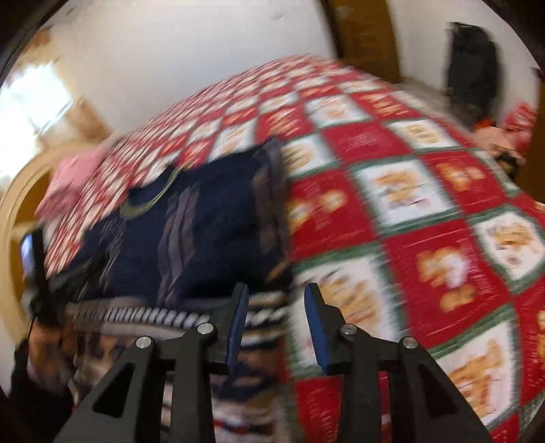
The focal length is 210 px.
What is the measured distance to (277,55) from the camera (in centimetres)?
146.3

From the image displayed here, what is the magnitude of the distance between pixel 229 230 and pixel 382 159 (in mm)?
184

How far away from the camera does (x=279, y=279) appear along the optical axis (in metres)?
0.16

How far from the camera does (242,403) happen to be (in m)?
0.11

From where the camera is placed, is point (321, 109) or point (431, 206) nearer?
point (431, 206)

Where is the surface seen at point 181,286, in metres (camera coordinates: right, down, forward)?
(-0.086, 0.049, 0.176)

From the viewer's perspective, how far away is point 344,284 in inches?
5.73

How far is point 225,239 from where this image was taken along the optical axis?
18.6 centimetres

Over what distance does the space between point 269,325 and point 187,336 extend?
81mm

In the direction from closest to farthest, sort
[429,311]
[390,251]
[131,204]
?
[429,311]
[390,251]
[131,204]

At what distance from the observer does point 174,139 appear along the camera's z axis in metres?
0.50

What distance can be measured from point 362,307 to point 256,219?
0.386ft

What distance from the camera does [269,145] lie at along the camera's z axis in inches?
10.27

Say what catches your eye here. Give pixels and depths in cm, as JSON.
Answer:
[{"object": "sweater", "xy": [204, 235], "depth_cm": 19.6}]

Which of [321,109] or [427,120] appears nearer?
[427,120]

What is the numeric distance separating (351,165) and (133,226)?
30.7 centimetres

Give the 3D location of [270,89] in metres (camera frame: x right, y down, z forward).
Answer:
(-0.011, -0.404, 0.486)

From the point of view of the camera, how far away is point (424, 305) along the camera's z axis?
0.375 ft
